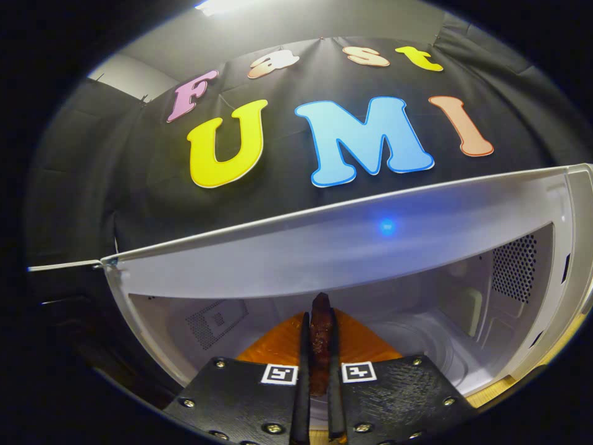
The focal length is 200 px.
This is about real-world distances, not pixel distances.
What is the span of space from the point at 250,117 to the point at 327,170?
0.340m

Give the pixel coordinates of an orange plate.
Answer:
[283, 340]

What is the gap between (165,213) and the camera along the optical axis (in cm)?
56.6

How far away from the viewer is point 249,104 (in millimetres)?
569

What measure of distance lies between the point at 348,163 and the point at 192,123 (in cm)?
61.5

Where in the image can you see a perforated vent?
(513, 265)

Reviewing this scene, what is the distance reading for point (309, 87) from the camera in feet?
1.730

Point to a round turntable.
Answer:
[430,340]

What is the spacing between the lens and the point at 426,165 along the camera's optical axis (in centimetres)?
42.1

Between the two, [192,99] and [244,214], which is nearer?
[244,214]

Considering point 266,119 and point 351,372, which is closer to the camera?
point 351,372

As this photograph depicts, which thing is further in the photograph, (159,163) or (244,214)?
(159,163)

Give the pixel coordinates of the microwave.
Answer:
(349, 248)

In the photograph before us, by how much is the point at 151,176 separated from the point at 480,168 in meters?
1.099

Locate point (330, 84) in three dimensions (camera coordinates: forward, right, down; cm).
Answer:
(51.3, 9.2, -52.8)

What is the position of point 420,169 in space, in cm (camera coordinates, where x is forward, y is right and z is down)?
(42.5, 30.8, -16.0)

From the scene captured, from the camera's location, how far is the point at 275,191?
50.4 cm

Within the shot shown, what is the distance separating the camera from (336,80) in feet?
1.679

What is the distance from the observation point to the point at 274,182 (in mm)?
507

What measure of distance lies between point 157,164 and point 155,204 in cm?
19.5

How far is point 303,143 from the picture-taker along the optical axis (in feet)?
1.647
